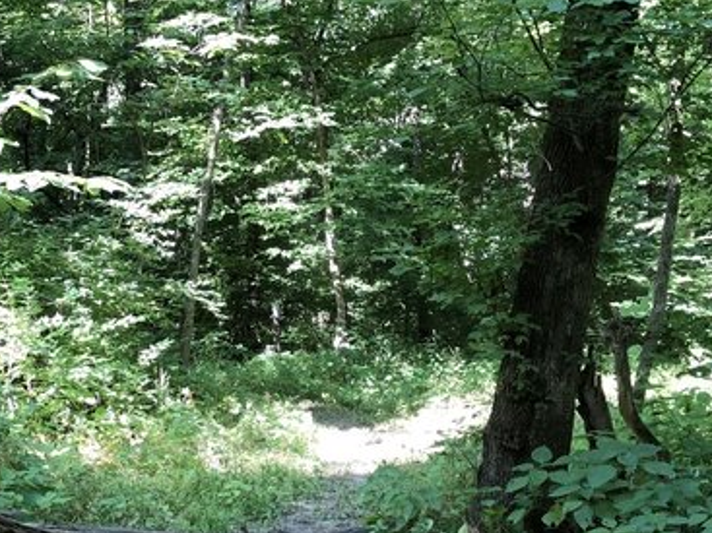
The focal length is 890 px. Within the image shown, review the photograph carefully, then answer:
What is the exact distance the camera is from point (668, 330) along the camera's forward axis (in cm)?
998

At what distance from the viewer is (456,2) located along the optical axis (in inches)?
216

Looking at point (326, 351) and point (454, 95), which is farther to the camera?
point (326, 351)

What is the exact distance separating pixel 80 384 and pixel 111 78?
9220 millimetres

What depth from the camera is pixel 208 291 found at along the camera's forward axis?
1291cm

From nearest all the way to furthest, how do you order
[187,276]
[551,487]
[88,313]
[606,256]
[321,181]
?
[551,487]
[606,256]
[88,313]
[187,276]
[321,181]

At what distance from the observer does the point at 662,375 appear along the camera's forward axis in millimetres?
12485

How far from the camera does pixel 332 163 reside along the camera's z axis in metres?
16.3

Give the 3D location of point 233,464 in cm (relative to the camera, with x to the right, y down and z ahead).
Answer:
(-120, 194, 858)

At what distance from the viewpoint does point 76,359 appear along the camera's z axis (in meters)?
9.26

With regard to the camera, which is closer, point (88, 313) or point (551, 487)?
point (551, 487)

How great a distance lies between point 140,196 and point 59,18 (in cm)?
484

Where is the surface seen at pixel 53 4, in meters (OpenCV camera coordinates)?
(-5.66, -4.89, 16.31)

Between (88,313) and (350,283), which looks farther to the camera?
(350,283)

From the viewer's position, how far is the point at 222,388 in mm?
12635

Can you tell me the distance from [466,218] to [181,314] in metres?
9.49

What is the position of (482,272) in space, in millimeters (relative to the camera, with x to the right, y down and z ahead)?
(715, 42, 5413)

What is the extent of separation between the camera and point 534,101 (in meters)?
5.18

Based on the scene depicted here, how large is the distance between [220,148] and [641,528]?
10.5 meters

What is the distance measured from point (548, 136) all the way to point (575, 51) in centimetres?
50

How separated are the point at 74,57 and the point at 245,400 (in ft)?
25.0

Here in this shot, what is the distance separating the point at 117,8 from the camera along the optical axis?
16.8 meters

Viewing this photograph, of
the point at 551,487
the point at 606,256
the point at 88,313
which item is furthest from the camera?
the point at 88,313
